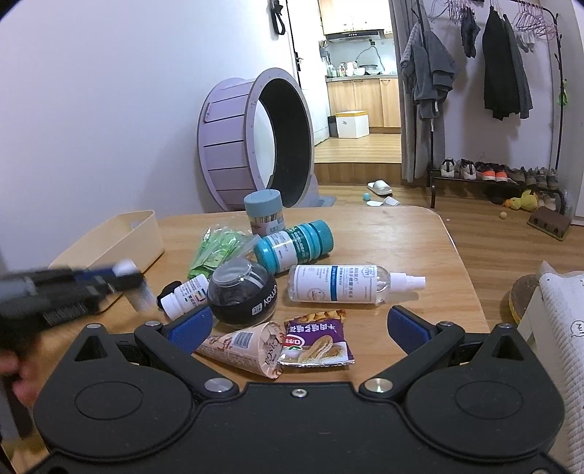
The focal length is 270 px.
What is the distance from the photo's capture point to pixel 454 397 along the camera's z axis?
47 millimetres

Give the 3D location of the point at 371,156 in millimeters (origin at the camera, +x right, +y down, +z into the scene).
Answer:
(599, -705, 2131)

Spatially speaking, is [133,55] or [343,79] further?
[343,79]

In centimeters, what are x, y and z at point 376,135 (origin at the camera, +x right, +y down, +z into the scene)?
(91.4, -126.4, 297.5)

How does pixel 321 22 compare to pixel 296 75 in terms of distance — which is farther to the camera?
pixel 321 22

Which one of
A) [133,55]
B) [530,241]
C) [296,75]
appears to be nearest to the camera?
[133,55]

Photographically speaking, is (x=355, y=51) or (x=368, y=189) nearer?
(x=368, y=189)

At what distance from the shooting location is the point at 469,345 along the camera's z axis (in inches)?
2.95

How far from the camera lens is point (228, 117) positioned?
1.07 m

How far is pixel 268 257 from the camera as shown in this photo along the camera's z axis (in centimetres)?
30.7

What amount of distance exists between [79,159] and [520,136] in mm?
2468

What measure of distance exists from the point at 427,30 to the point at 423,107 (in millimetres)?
537

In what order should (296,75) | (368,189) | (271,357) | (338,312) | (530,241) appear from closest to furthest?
(271,357)
(338,312)
(530,241)
(368,189)
(296,75)

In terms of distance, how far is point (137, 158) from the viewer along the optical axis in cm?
95.0

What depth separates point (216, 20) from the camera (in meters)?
1.17

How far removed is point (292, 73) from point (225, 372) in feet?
8.51

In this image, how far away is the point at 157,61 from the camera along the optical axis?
2.987ft

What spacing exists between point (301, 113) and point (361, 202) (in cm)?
69.5

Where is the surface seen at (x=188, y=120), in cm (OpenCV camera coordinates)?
(-55.1, -60.6, 118.1)

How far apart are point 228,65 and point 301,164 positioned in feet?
2.66

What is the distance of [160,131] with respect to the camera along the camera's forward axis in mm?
1037

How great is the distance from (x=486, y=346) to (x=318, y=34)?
3.72 m

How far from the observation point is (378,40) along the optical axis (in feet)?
9.29
